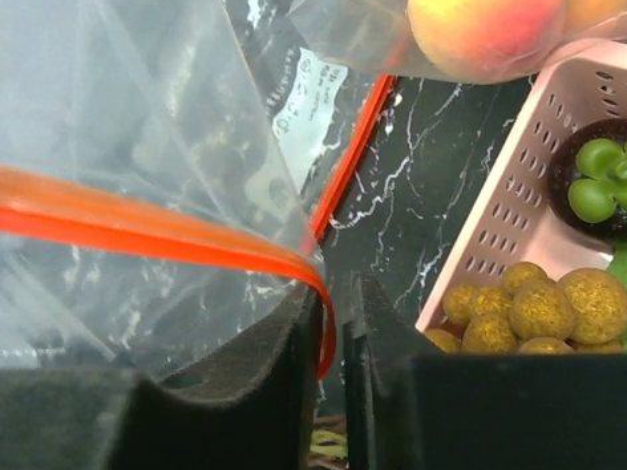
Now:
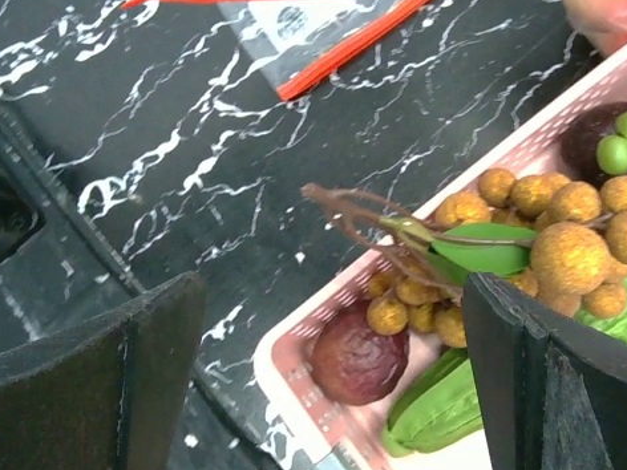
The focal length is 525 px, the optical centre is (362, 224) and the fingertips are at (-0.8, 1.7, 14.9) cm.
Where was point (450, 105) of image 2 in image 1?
[440, 198]
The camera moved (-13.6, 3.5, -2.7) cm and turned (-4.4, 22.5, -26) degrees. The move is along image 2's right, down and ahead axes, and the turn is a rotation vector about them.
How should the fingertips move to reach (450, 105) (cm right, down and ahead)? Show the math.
Same point in image 1: (440, 198)
Lens distortion: small
Corrected for the turn = (440, 198) rotated by (4.4, -22.5, 26) degrees = (251, 148)
Parallax in x = 251 - 450 = -199 px
Pixels from centre = 251 - 362 = -111 px
Depth = (focal length * move right - pixels from centre * move ahead) / parallax = (525 * (-13.6) - (-111) * (-2.7)) / (-199) = (-7140 - 299.7) / (-199) = -7439.7 / (-199) = 37.4 cm
Right of the camera = (x - centre x) * depth / focal length = (450 - 362) * 37.4 / 525 = 6.3 cm
Down from the camera = (y - centre y) * depth / focal length = (105 - 224) * 37.4 / 525 = -8.5 cm
From the fingertips = (right, down, depth) - fingertips = (6.3, -8.5, 37.4) - (-0.8, 1.7, 14.9) = (7.1, -10.2, 22.5) cm
If I closed now, would that point be between the fingertips? no
